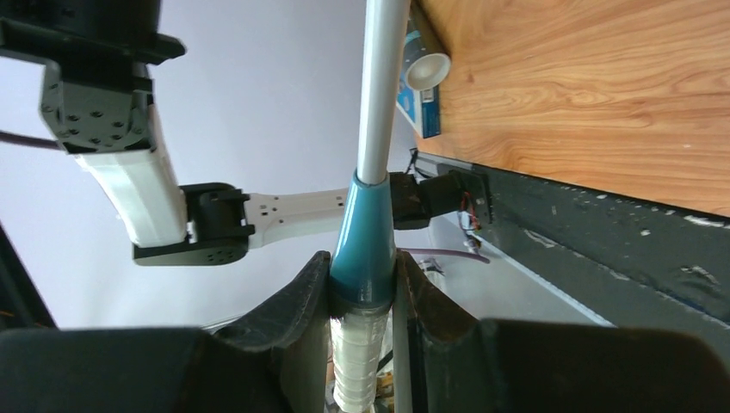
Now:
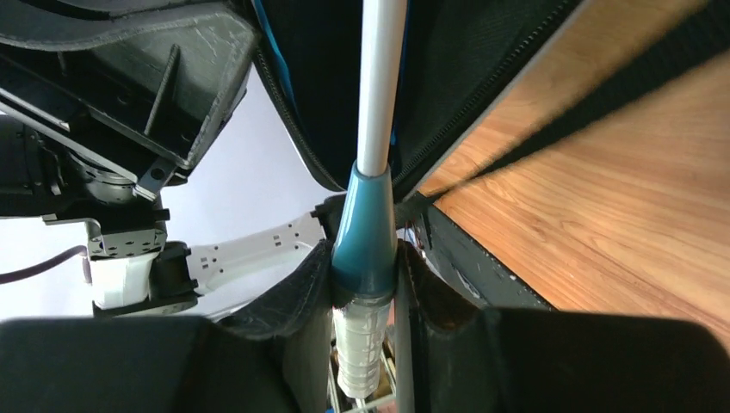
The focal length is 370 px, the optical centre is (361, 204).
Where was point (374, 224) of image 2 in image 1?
moved
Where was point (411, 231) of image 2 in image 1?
[464, 212]
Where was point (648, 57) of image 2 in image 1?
out of view
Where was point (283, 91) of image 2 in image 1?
moved
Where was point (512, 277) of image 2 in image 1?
[601, 196]
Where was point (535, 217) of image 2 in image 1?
[636, 101]
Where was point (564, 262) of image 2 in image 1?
[676, 136]
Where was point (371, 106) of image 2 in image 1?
moved
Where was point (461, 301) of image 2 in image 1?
on the gripper
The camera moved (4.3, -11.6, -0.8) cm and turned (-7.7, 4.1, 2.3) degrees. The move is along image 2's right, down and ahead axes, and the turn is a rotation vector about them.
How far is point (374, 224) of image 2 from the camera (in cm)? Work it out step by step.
Same point in image 1: it moved, so can't triangulate
Depth: about 9.8 cm
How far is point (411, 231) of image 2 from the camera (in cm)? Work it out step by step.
Same point in image 1: (464, 212)
Lens distortion: small
With the camera's turn undone = (464, 212) rotated by (7.7, -4.1, -2.3) degrees = (436, 159)
Disparity in y = 159 - 231 = -72 px
Pixels from centre = 159 - 204 = -45 px
Depth = (focal length * move down - pixels from centre * move ahead) / disparity = (370 * (-11.6) - (-45) * (-0.8)) / (-72) = (-4292 - 36) / (-72) = -4328 / (-72) = 60.1 cm
